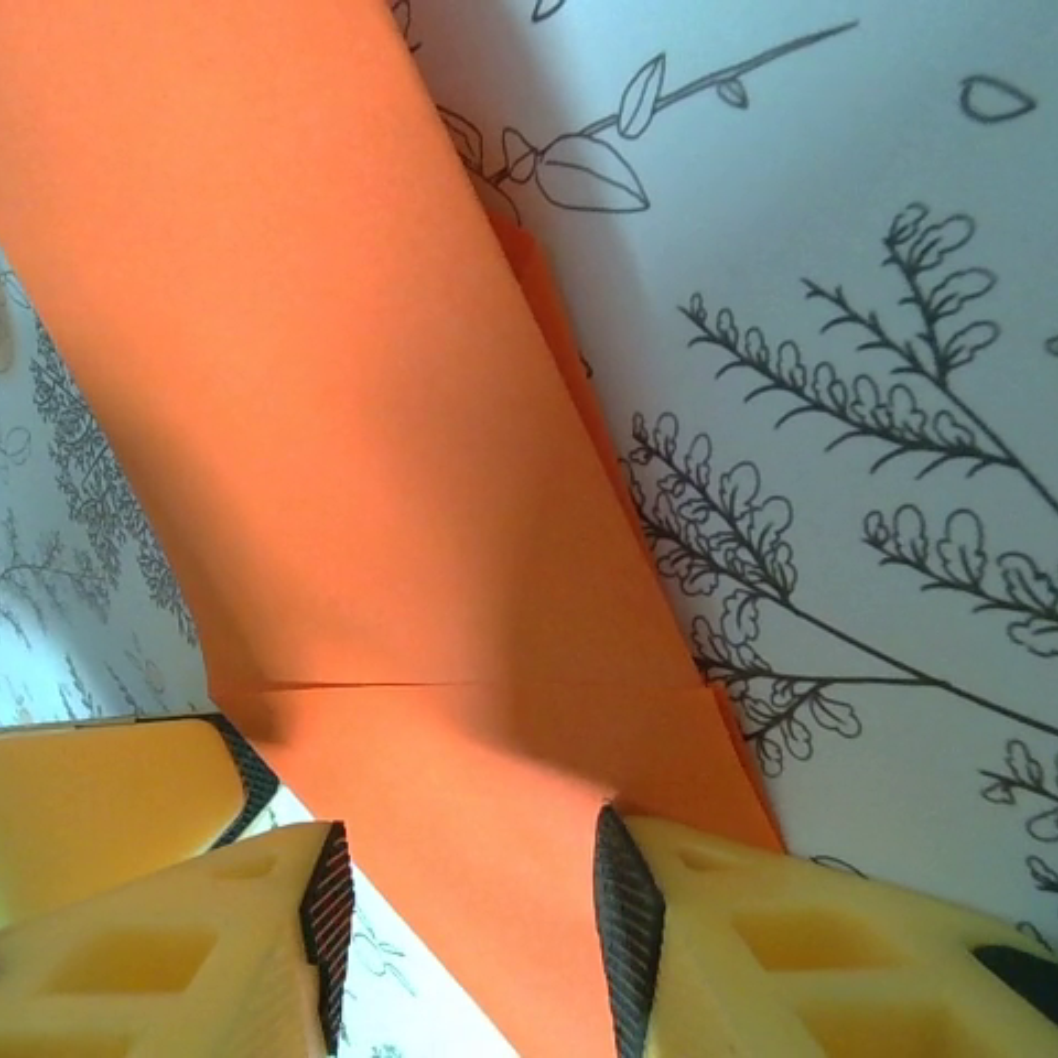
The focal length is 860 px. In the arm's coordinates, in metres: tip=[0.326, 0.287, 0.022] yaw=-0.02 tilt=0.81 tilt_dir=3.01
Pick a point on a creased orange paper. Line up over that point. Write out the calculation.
Creased orange paper: pixel (230, 208)
Spot straight below the gripper: (540, 814)
Error right in the image ≈ -0.048 m
Error up in the image ≈ 0.066 m
Image right, in the arm's axes = (cos(yaw), sin(yaw)) = (cos(-0.02), sin(-0.02)) = (1.000, -0.020)
Image up, in the arm's axes = (-sin(yaw), cos(yaw)) = (0.020, 1.000)
Move = error right · image right + error up · image up = -0.048 · (1.000, -0.020) + 0.066 · (0.020, 1.000) = (-0.047, 0.067) m
New position = tip + move = (0.326, 0.287) + (-0.047, 0.067) = (0.279, 0.354) m
Distance to move = √((-0.047)² + 0.067²) = 0.082 m
Lined up before the move (within 0.02 m)? 0.082 ≥ 0.02, so no
